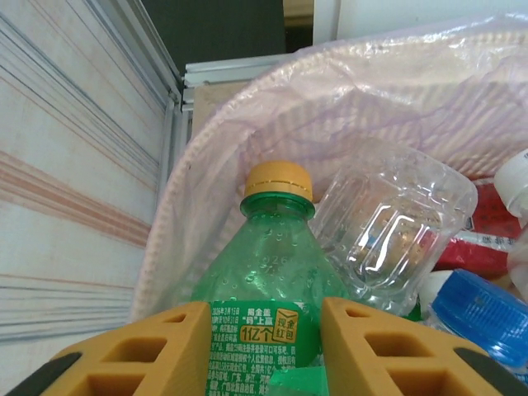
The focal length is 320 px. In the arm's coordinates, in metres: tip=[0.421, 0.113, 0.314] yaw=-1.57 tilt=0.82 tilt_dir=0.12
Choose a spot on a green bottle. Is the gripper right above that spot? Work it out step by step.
Green bottle: pixel (268, 272)
Where the gripper would land: (263, 313)
Error right in the picture: about 0.002 m
Error up in the picture: about 0.012 m
Picture right, in the arm's axes = (cos(yaw), sin(yaw)) = (cos(-1.57), sin(-1.57)) = (0.001, -1.000)
Picture up, in the arm's axes = (-sin(yaw), cos(yaw)) = (1.000, 0.001)
Move = error right * picture right + error up * picture up = 0.002 * (0.001, -1.000) + 0.012 * (1.000, 0.001) = (0.012, -0.002) m
Goal = tip + move = (0.421, 0.113) + (0.012, -0.002) = (0.433, 0.111) m
Length of the move = sqrt(0.012^2 + (-0.002)^2) = 0.012 m
Lined up (within 0.02 m)? 0.012 < 0.02, so yes
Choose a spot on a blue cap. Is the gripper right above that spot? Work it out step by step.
Blue cap: pixel (478, 313)
Where the gripper would land: (263, 313)
Error right in the picture: about 0.068 m
Error up in the picture: about 0.000 m
Picture right, in the arm's axes = (cos(yaw), sin(yaw)) = (cos(-1.57), sin(-1.57)) = (0.001, -1.000)
Picture up, in the arm's axes = (-sin(yaw), cos(yaw)) = (1.000, 0.001)
Move = error right * picture right + error up * picture up = 0.068 * (0.001, -1.000) + 0.000 * (1.000, 0.001) = (0.000, -0.068) m
Goal = tip + move = (0.421, 0.113) + (0.000, -0.068) = (0.421, 0.045) m
Length of the move = sqrt(0.000^2 + (-0.068)^2) = 0.068 m
Lined up (within 0.02 m)? 0.068 >= 0.02, so no
